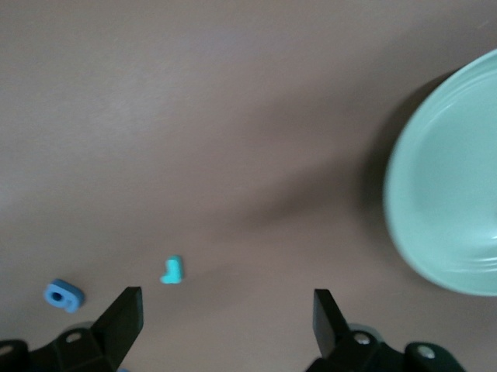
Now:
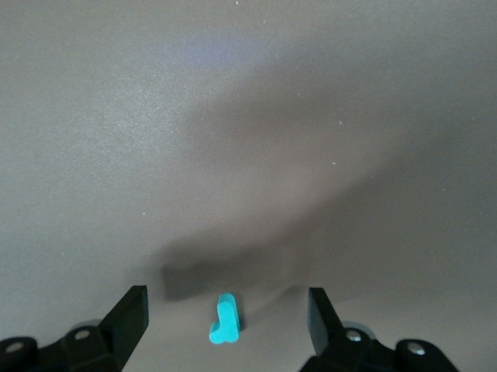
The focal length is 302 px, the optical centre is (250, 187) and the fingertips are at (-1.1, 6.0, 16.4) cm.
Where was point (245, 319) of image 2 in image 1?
[187, 271]
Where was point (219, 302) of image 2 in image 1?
[169, 260]
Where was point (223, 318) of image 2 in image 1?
[170, 269]
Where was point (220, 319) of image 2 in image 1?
[168, 270]
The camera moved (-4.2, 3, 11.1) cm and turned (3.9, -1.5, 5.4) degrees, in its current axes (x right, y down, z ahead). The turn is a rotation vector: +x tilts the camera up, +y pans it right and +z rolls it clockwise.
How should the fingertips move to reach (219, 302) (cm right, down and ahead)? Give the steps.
Match in image 1: (169, 260)
Lens distortion: small
Corrected for the turn = (169, 260) rotated by (-3.9, 1.5, -5.4) degrees = (184, 289)
Shift in x = 184 − 219 = -35 px
Pixels from centre = 184 − 250 = -66 px
Depth = (focal length × move right − pixels from centre × move ahead) / shift = (302 × (-4.2) − (-66) × 11.1) / (-35) = (-1268.4 − (-732.6)) / (-35) = -535.8 / (-35) = 15.3 cm
Right of the camera = (x − centre x) × depth / focal length = (219 − 250) × 15.3 / 302 = -1.6 cm
Down from the camera = (y − centre y) × depth / focal length = (302 − 187) × 15.3 / 302 = 5.8 cm
From the fingertips = (right, down, depth) − fingertips = (-1.6, 5.8, 15.3) − (-1.1, 6.0, 16.4) = (-0.5, -0.2, -1.1) cm
Between the fingers? yes
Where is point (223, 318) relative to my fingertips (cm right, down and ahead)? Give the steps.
Match in image 1: (170, 269)
Lens distortion: small
Corrected for the turn = (170, 269) rotated by (-3.9, 1.5, -5.4) degrees = (186, 298)
Shift in x = 186 − 223 = -37 px
Pixels from centre = 186 − 250 = -64 px
Depth = (focal length × move right − pixels from centre × move ahead) / shift = (302 × (-4.2) − (-64) × 11.1) / (-37) = (-1268.4 − (-710.4)) / (-37) = -558 / (-37) = 15.1 cm
Right of the camera ≈ -1.4 cm
Down from the camera ≈ 6.7 cm
From the fingertips = (right, down, depth) − fingertips = (-1.4, 6.7, 15.1) − (-1.1, 6.0, 16.4) = (-0.3, 0.7, -1.3) cm
Between the fingers? yes
